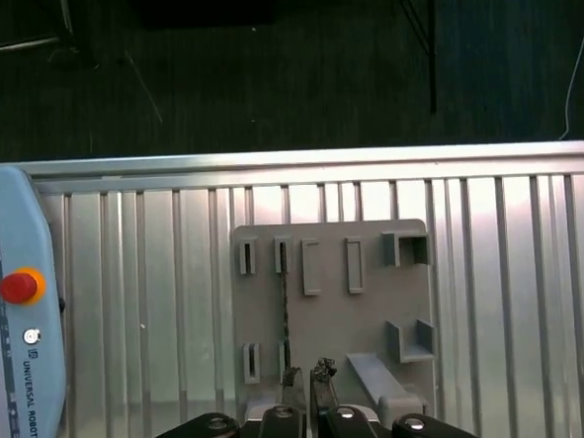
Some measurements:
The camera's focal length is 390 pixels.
i need the depth for the ram located at (285,306) -> 15.7 inches
Compute the depth of the slatted metal table located at (520,306) in camera coordinates. -> 17.0 inches
What's the distance to the pale blue pendant located at (9,312) from the camera position? -> 14.8 inches
In terms of distance to the camera, which is greater: the tray located at (362,306) or the point at (312,134)? -> the point at (312,134)
Estimate, in the real 3D scene, the distance from the tray located at (362,306) to the pale blue pendant located at (9,312). -> 14.1 inches
